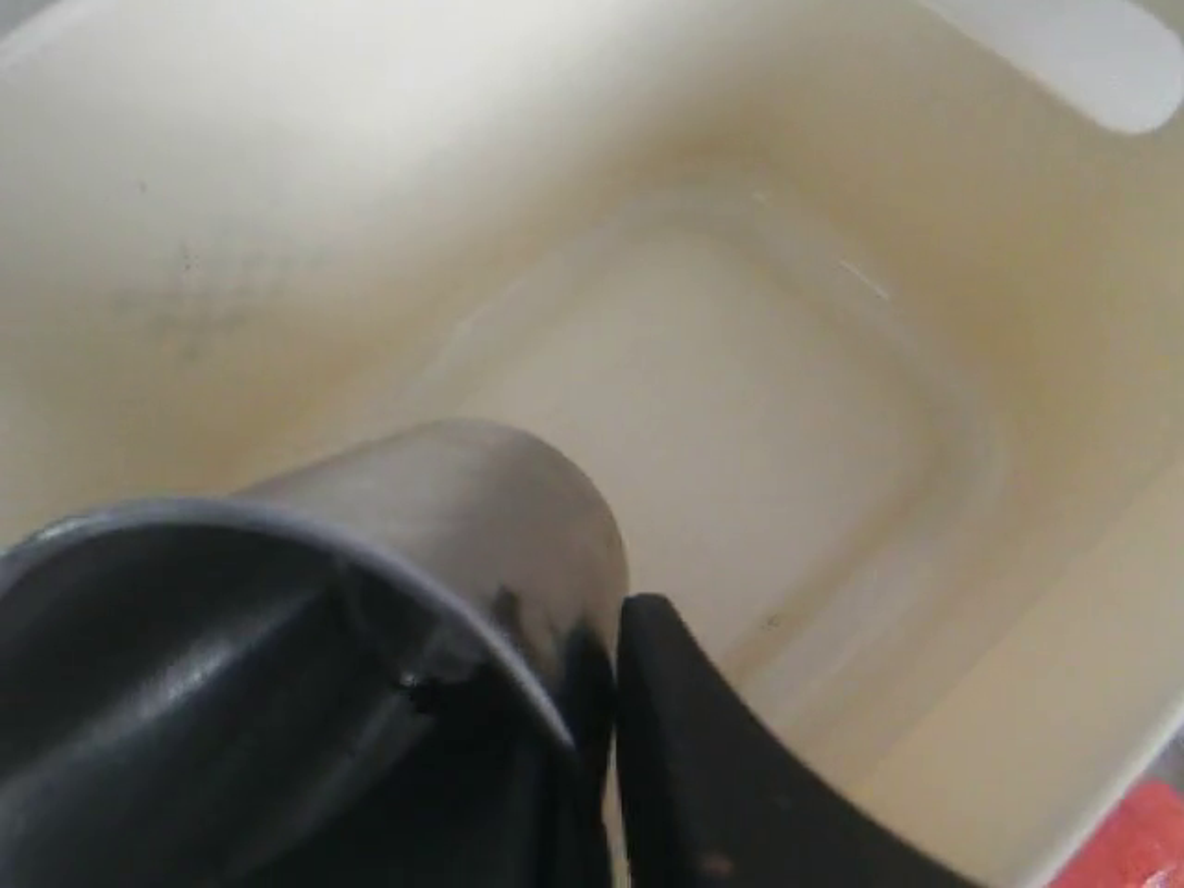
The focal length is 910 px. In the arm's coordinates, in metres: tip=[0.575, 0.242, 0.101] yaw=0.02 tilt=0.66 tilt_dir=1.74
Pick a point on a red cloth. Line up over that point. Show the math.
Red cloth: at (1112, 861)
Where the gripper would land: (633, 675)
Gap right in the picture ≈ 0.090 m
Gap up in the picture ≈ -0.031 m
Picture right, in the arm's axes = (cos(yaw), sin(yaw)) = (cos(0.02), sin(0.02)) = (1.000, 0.020)
Picture up, in the arm's axes = (-sin(yaw), cos(yaw)) = (-0.020, 1.000)
Move = gap right × picture right + gap up × picture up = 0.090 × (1.000, 0.020) + (-0.031) × (-0.020, 1.000) = (0.091, -0.029) m
Goal = tip + move = (0.575, 0.242) + (0.091, -0.029) = (0.666, 0.213) m
Distance to move = √(0.091² + (-0.029)²) = 0.096 m
Lined up before the move (within 0.02 m)? 0.096 ≥ 0.02, so no
